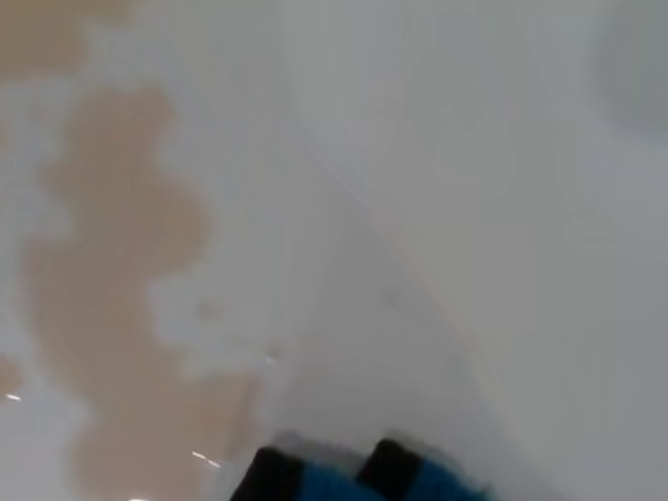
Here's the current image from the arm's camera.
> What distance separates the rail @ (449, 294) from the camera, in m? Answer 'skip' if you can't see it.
skip
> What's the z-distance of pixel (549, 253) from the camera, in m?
About 0.21 meters
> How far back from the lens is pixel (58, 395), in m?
About 0.21 meters
